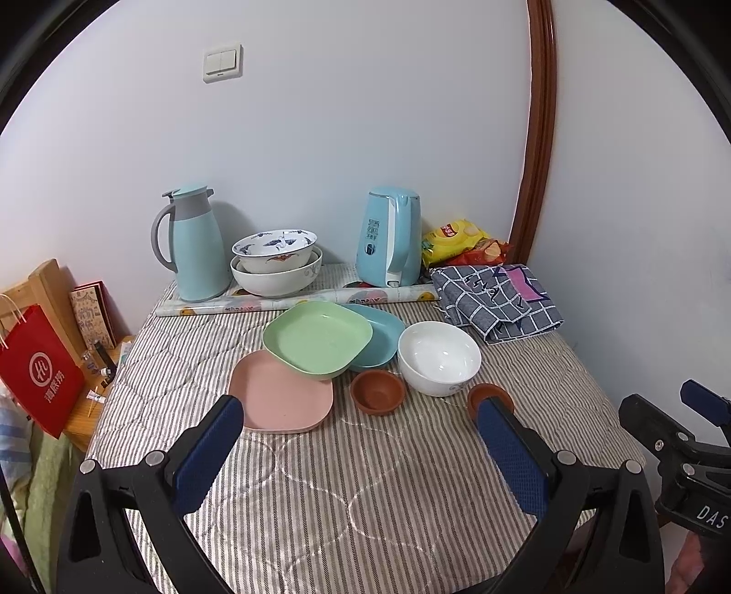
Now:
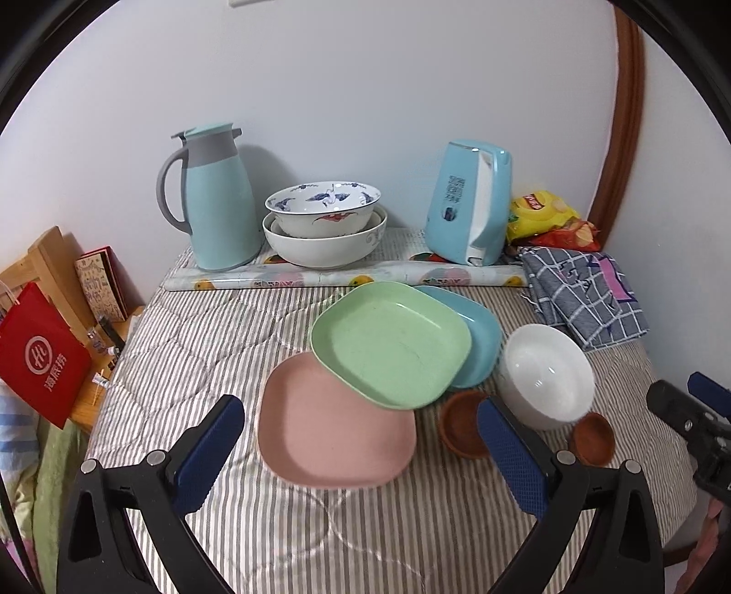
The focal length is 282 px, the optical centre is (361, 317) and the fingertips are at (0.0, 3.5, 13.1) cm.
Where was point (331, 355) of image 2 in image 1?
[277, 350]
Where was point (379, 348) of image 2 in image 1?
[310, 344]
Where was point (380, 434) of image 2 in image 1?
[310, 400]
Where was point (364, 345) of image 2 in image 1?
[300, 342]
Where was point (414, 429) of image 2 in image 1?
[332, 394]
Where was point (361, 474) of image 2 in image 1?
[297, 426]
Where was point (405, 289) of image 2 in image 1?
[330, 304]
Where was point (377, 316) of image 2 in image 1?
[309, 324]
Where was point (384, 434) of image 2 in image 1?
[313, 399]
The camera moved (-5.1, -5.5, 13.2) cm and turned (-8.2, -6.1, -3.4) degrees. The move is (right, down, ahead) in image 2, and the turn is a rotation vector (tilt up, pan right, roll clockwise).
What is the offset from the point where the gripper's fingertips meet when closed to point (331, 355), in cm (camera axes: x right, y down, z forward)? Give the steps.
Match in image 1: (277, 350)
Lens distortion: small
Without the rotation = (277, 350) rotated by (8.2, 6.1, 3.4) degrees = (309, 305)
Parallax in y = 305 − 355 = -50 px
Pixels from centre = 305 − 317 = -12 px
Depth = (focal length × move down − pixels from centre × move ahead) / parallax = (282 × (-5.5) − (-12) × 13.2) / (-50) = (-1551 − (-158.4)) / (-50) = -1392.6 / (-50) = 27.9 cm
Right of the camera = (x − centre x) × depth / focal length = (331 − 361) × 27.9 / 282 = -3.0 cm
Down from the camera = (y − centre y) × depth / focal length = (355 − 317) × 27.9 / 282 = 3.8 cm
Offset = (right, down, depth) − fingertips = (-3.0, 3.8, 27.9) − (0.0, 3.5, 13.1) = (-3.0, 0.3, 14.8) cm
Is that point where the fingertips would close? no
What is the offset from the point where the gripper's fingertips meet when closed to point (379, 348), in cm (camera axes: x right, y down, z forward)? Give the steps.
Match in image 1: (310, 344)
Lens distortion: small
Without the rotation = (310, 344) rotated by (8.2, 6.1, 3.4) degrees = (340, 301)
Parallax in y = 301 − 348 = -47 px
Pixels from centre = 301 − 317 = -16 px
Depth = (focal length × move down − pixels from centre × move ahead) / parallax = (282 × (-5.5) − (-16) × 13.2) / (-47) = (-1551 − (-211.2)) / (-47) = -1339.8 / (-47) = 28.5 cm
Right of the camera = (x − centre x) × depth / focal length = (379 − 361) × 28.5 / 282 = 1.8 cm
Down from the camera = (y − centre y) × depth / focal length = (348 − 317) × 28.5 / 282 = 3.1 cm
Offset = (right, down, depth) − fingertips = (1.8, 3.1, 28.5) − (0.0, 3.5, 13.1) = (1.8, -0.4, 15.4) cm
Is that point where the fingertips would close? no
